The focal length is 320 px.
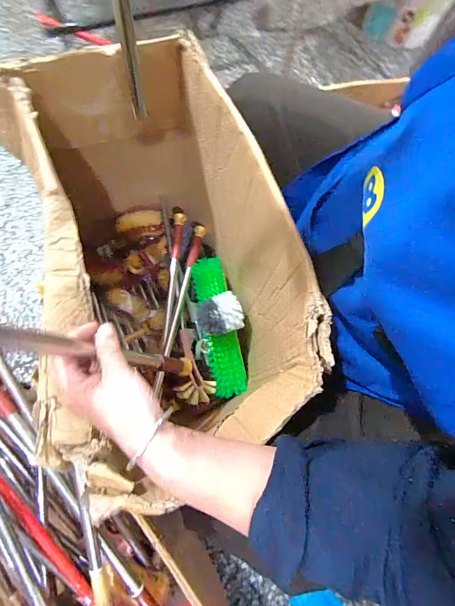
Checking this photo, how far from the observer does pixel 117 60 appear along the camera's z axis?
16.58 inches

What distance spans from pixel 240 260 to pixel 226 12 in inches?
42.15

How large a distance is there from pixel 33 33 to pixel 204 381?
4.410 feet

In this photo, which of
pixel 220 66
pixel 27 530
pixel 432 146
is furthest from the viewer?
pixel 220 66

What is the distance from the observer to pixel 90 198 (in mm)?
722

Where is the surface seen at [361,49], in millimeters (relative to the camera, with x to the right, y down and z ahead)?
(469, -903, 1179)

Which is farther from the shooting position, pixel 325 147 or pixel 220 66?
pixel 220 66

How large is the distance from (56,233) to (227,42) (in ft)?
3.755

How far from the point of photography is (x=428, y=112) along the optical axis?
203 mm

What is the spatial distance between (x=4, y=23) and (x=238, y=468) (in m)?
1.597

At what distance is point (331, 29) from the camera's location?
46.05 inches

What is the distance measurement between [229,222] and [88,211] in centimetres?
37.6

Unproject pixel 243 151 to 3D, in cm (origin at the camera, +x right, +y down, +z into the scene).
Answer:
(1.9, -19.8, 42.1)

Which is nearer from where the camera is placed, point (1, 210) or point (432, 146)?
point (432, 146)

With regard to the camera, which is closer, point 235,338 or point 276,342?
point 276,342

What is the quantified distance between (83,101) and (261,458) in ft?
1.731

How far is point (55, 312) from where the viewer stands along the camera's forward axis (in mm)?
334

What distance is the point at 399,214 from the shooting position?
211mm

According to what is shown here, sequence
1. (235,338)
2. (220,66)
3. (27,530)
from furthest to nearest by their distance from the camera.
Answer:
(220,66), (235,338), (27,530)

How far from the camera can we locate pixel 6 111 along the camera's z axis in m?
0.392

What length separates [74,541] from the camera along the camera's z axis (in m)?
0.542

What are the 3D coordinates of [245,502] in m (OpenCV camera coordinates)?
(0.012, 0.154, 0.248)

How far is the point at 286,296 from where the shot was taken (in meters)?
0.431
